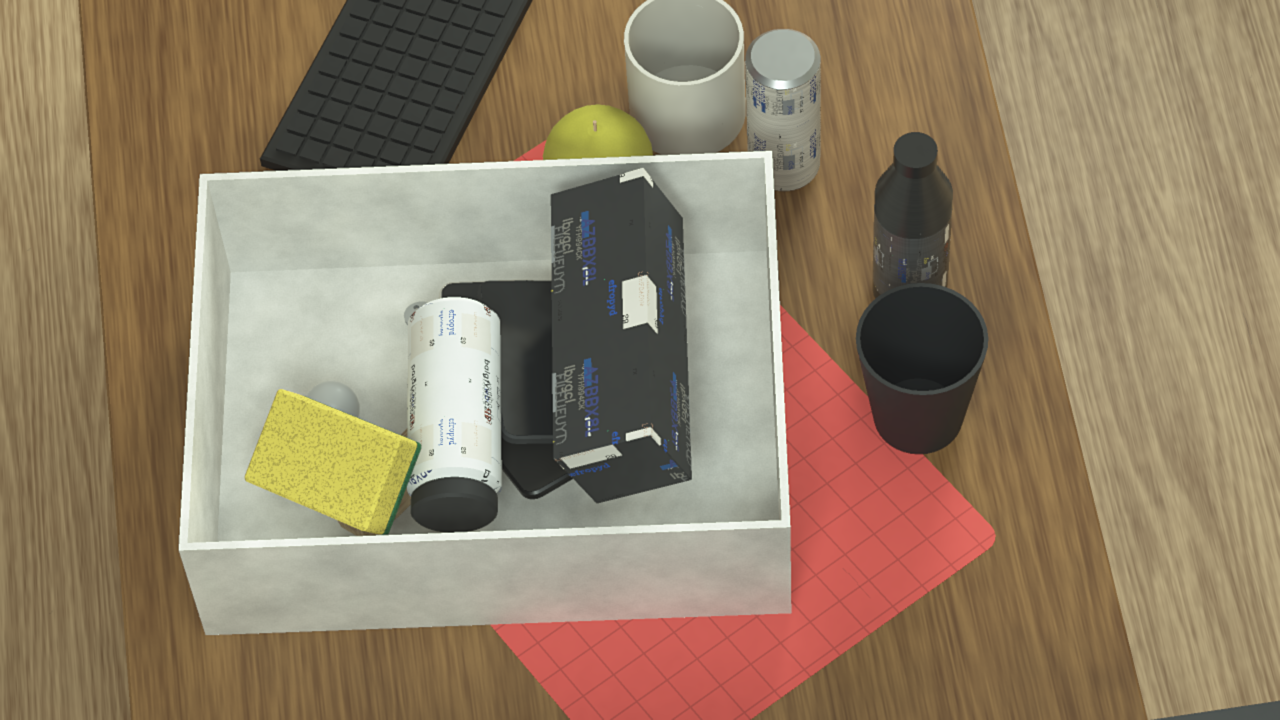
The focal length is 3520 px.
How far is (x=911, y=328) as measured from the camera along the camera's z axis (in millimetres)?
2444

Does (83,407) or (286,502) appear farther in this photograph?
(83,407)

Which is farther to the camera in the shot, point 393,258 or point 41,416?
point 41,416

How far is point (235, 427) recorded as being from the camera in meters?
2.490

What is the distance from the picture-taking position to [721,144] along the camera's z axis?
2.598 metres

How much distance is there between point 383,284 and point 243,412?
14.2 centimetres

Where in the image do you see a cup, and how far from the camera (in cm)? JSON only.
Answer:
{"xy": [920, 364], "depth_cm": 247.4}

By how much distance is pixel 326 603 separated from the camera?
2371 millimetres

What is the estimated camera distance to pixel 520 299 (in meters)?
2.478

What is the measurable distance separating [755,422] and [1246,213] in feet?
3.316

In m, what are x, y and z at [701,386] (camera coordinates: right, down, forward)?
(0.043, 0.019, 2.491)

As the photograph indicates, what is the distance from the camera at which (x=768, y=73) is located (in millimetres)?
2472

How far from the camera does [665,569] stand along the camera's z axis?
2.340m

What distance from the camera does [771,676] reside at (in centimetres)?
237.2

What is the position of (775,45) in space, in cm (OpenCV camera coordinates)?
(9.6, -22.2, 248.5)

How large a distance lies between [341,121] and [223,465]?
0.970 feet

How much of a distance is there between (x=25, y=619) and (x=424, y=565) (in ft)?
3.059

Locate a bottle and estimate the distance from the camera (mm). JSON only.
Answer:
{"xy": [912, 217], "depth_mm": 2414}

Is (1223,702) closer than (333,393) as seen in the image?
No
